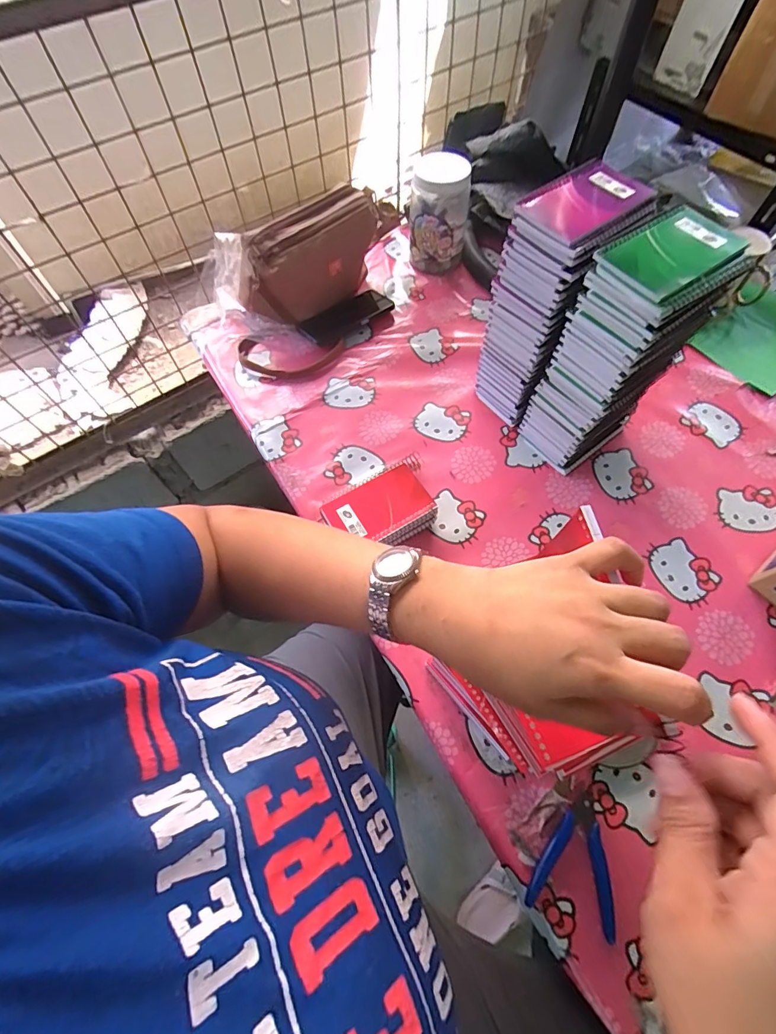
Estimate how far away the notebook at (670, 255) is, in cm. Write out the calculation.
Edge pixels: (595, 259), (745, 243)
True span ≈ 15.0 cm
Span in pixels = √((745 − 595)² + (259 − 243)²) = 151 px
Focal length ≈ 450 px
Depth = focal length × true span ÷ span in pixels = 450 × 15.0 ÷ 151 = 44.7 cm
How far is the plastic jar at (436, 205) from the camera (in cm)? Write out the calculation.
Edge pixels: (444, 151), (433, 274)
True span ≈ 22.8 cm
Span in pixels = √((444 − 433)² + (274 − 151)²) = 123 px
Depth = focal length × true span ÷ span in pixels = 450 × 22.8 ÷ 123 = 83.4 cm
